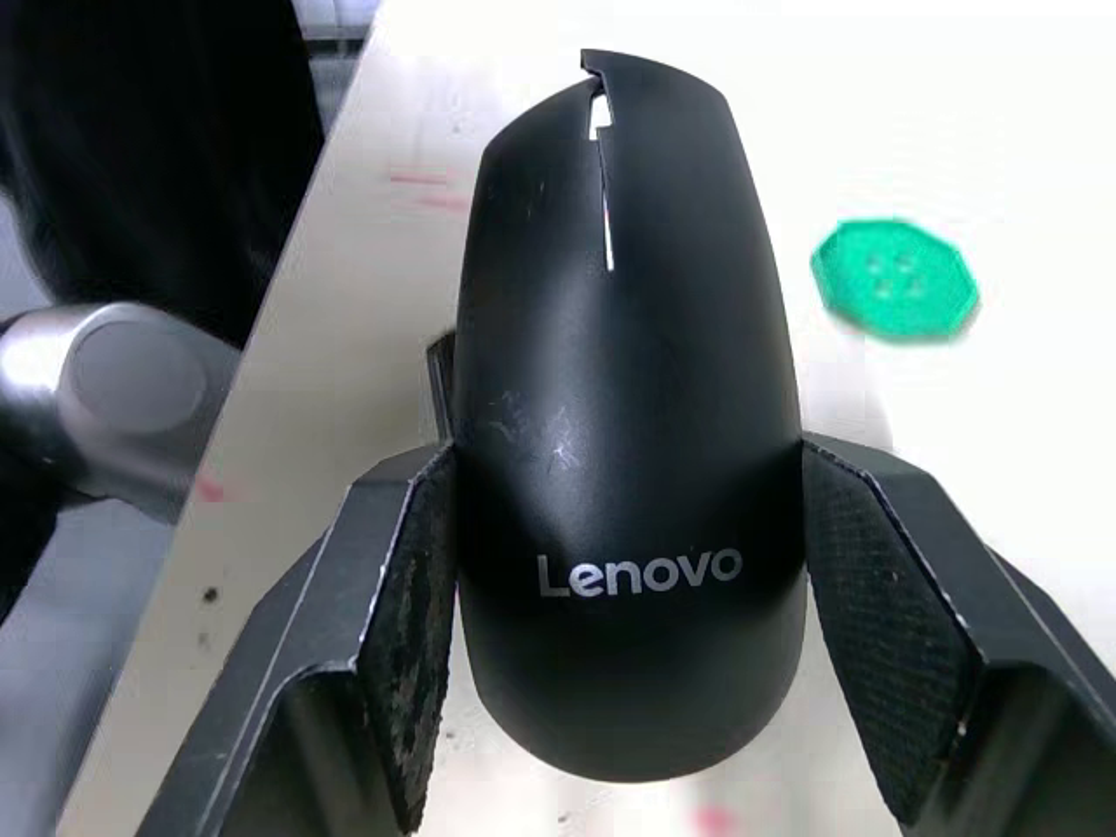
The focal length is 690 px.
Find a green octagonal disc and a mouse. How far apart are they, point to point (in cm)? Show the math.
Green octagonal disc: pixel (884, 274), depth ≈ 20.2 cm
Mouse: pixel (625, 428), depth ≈ 8.7 cm
Difference in the image plane ≈ 9.9 cm
Depth difference = 20.2 − 8.7 = 11.5 cm
Total distance = √(difference in the image plane² + depth difference²) = √(9.9² + 11.5²) = 15.2 cm
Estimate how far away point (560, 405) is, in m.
0.089
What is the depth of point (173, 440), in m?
0.317
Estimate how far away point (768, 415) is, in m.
0.093
